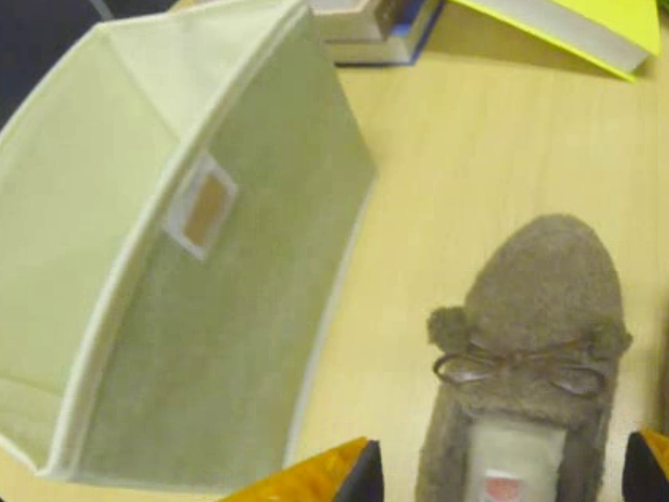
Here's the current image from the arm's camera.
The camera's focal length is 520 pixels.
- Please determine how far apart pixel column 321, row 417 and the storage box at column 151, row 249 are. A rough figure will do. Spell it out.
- seventeen centimetres
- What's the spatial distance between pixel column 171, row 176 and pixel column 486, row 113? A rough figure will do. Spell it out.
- twenty-eight centimetres
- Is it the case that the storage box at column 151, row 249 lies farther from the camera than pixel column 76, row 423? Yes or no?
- yes
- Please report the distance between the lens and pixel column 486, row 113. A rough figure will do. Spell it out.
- thirty-eight centimetres
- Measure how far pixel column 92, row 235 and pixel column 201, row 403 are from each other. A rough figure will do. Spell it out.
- twenty-two centimetres
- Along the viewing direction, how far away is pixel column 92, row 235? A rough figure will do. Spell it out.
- thirty-eight centimetres
